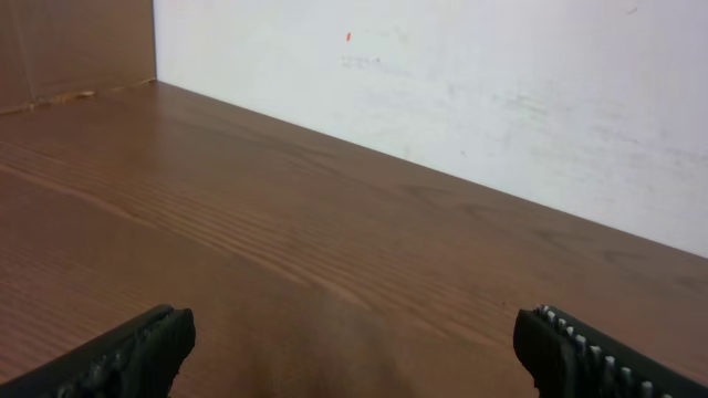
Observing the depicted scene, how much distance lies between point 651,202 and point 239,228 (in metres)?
0.610

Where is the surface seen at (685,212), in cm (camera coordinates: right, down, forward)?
(50.9, 2.0, 55.0)

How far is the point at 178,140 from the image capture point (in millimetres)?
504

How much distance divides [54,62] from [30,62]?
3.1 centimetres

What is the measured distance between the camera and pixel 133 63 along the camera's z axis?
62.2 centimetres

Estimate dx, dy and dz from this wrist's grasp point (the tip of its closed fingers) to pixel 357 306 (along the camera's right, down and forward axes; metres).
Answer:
(0.002, 0.062, 0.227)

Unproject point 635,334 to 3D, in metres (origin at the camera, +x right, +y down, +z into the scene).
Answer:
(0.294, 0.142, 0.375)

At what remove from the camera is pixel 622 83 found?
0.496 meters

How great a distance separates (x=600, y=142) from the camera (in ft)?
1.755

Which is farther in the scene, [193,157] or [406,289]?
[193,157]

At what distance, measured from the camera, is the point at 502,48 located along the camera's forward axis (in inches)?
20.17

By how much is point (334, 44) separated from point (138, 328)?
560 millimetres

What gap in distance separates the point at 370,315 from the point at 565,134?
1.409 feet

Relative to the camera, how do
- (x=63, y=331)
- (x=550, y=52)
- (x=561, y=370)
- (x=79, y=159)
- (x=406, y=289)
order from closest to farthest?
(x=561, y=370) → (x=63, y=331) → (x=406, y=289) → (x=79, y=159) → (x=550, y=52)

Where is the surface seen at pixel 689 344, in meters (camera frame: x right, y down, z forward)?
(0.358, 0.155, 0.383)

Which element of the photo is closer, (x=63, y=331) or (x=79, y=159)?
(x=63, y=331)

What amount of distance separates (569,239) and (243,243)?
0.449m

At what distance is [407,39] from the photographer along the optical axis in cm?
53.8

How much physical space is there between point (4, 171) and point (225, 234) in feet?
0.780

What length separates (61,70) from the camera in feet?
1.685

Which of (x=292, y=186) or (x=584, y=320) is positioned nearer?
(x=584, y=320)

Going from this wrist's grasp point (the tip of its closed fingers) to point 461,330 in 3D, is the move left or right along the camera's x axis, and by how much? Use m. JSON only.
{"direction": "right", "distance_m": 0.097}

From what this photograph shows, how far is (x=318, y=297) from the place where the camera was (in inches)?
12.64

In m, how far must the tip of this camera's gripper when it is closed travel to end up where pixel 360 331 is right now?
0.219

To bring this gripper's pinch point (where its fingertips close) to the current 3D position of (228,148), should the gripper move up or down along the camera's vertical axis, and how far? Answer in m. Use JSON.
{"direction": "up", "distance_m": 0.107}

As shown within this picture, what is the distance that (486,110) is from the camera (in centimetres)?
55.4

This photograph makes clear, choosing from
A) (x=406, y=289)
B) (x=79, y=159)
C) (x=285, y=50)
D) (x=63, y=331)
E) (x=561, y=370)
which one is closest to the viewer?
(x=561, y=370)
